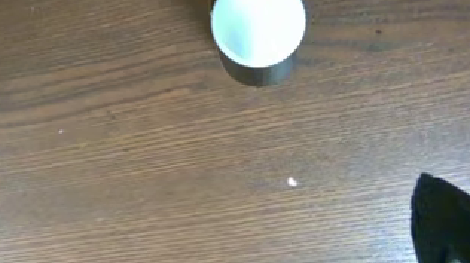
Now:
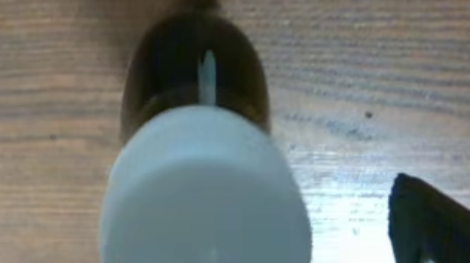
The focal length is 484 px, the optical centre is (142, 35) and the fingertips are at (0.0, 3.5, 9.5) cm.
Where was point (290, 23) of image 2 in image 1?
out of view
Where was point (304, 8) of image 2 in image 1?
out of view
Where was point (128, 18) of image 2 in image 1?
[203, 0]
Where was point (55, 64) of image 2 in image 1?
[161, 40]
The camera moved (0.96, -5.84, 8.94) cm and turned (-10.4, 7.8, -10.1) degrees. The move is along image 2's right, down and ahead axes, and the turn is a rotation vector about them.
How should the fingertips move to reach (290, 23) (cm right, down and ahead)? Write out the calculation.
Same point in image 1: out of view, so can't triangulate
Depth: about 17.0 cm
Right of the camera = (x - centre x) * depth / focal length = (290 - 142) * 17.0 / 484 = 5.2 cm
Down from the camera = (y - centre y) * depth / focal length = (23 - 35) * 17.0 / 484 = -0.4 cm
Offset = (right, down, depth) - fingertips = (5.2, -0.4, 17.0) - (0.0, 3.5, 9.5) = (5.2, -3.9, 7.5) cm
Between the fingers? no
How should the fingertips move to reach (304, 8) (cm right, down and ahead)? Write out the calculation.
Same point in image 1: out of view, so can't triangulate
Depth: about 16.8 cm
Right of the camera = (x - centre x) * depth / focal length = (304 - 142) * 16.8 / 484 = 5.6 cm
Down from the camera = (y - centre y) * depth / focal length = (8 - 35) * 16.8 / 484 = -0.9 cm
Offset = (right, down, depth) - fingertips = (5.6, -0.9, 16.8) - (0.0, 3.5, 9.5) = (5.6, -4.4, 7.3) cm
Between the fingers? no
